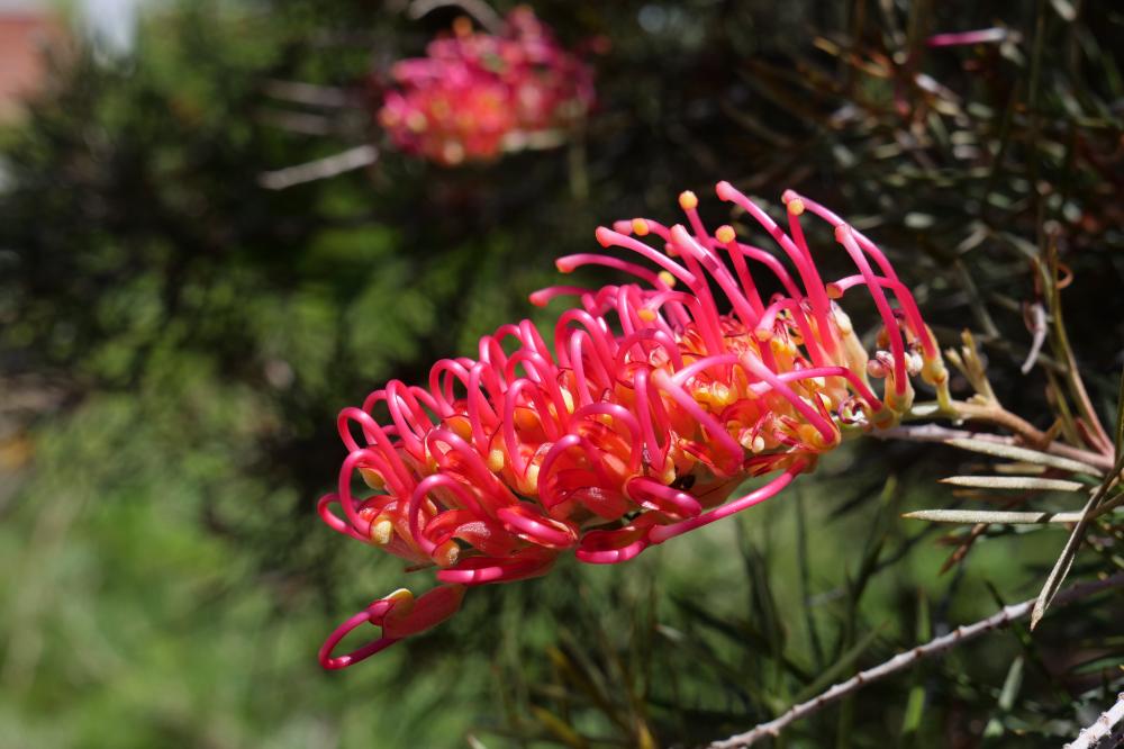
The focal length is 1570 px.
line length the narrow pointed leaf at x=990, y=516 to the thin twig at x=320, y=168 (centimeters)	25.0
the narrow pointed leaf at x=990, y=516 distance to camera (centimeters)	19.0
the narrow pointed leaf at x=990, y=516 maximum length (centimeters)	2.1
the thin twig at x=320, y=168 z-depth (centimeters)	40.2
